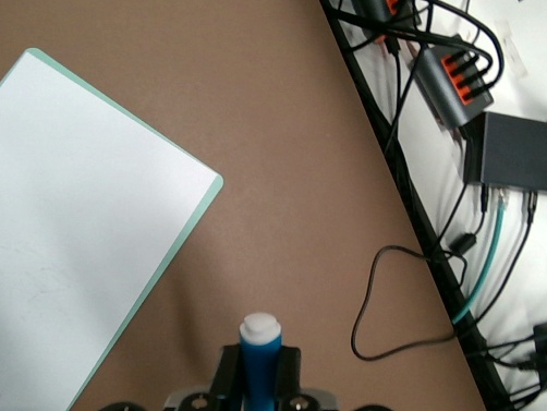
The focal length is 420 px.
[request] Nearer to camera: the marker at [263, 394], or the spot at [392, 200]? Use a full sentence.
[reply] For the marker at [263, 394] versus the spot at [392, 200], closer to the camera is the marker at [263, 394].
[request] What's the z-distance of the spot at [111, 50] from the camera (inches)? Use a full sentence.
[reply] Measured from the camera, the spot at [111, 50] is 16.8 in away.
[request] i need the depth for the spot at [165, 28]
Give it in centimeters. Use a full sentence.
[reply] The z-distance from the camera to the spot at [165, 28] is 43.7 cm.
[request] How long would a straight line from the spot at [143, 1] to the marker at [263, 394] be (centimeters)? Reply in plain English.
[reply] Straight-line distance, the spot at [143, 1] to the marker at [263, 394]: 41.4 cm.
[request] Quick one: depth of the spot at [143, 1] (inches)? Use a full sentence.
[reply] Along the camera's viewing axis, the spot at [143, 1] is 17.1 in out.
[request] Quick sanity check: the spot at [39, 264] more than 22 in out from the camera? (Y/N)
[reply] N
